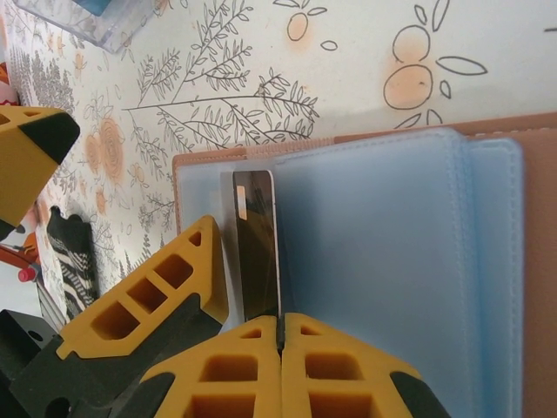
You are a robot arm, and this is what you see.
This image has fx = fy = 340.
Give me the direct distance from the dark card at (x=257, y=252) to the surface at (x=118, y=239). I need it in centimetres.
Answer: 18.5 cm
I'd like the distance from the camera to the card holder at (x=374, y=261). I need it in centimetres.
Answer: 9.5 cm
How far into the scene is the surface at (x=268, y=23), counting from the camera (centimetres)?
Answer: 11.5 cm
camera to the surface at (x=529, y=311) longer than camera to the surface at (x=240, y=32)? Return a boolean.
Answer: false
Estimate how far the surface at (x=240, y=32) lies from the card holder at (x=374, y=261) in the physical scene. I need it in centimetres.
Answer: 9.4 cm
the depth at the dark card at (x=257, y=252) (centimetres)?
Answer: 11.3 cm
Estimate how far the surface at (x=529, y=311) lies from the surface at (x=268, y=23) in the physical scene. I need it in centimetres.
Answer: 11.0 cm
